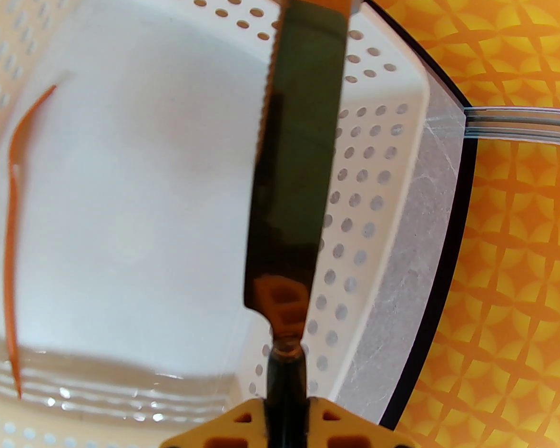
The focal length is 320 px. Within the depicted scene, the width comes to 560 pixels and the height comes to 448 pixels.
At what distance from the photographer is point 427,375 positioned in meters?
0.377

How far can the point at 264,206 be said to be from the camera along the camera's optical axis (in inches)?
2.52

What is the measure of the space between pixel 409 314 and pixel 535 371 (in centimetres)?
19.5

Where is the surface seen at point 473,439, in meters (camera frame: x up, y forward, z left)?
(-0.278, 0.281, -0.258)

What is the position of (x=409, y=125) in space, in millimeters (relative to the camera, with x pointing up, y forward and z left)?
(56, 161, -72)

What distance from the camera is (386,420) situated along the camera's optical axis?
376 millimetres

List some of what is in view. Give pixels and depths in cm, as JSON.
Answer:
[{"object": "knife", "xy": [295, 173], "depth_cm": 6.3}, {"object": "orange fork", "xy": [11, 249], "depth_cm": 12.2}, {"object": "white basket", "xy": [366, 197], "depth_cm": 17.2}]

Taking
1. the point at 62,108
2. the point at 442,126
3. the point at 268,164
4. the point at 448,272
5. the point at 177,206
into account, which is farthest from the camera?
the point at 448,272

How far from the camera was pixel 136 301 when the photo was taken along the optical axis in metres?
0.167

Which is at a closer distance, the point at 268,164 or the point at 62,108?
the point at 268,164

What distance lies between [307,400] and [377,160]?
0.443 feet

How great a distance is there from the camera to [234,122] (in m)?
0.185

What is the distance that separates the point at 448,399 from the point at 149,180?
43.3cm

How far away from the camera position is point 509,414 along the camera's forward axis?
10.11 inches

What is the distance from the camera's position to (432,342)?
38.8cm

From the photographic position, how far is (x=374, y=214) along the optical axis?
16.5 centimetres

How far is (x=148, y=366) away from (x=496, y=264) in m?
0.403

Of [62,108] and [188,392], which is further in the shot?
[188,392]
